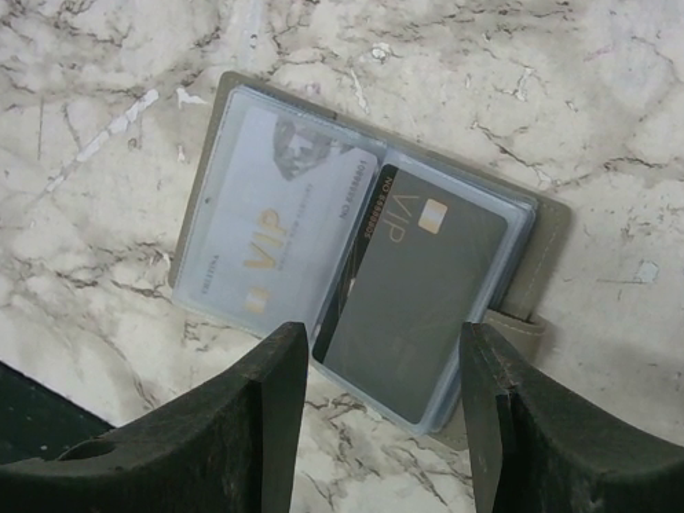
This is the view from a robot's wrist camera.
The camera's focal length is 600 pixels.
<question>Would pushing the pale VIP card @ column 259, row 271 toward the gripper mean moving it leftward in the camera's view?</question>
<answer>no</answer>
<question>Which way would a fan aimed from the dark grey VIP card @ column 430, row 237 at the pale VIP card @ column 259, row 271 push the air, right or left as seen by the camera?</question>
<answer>left</answer>
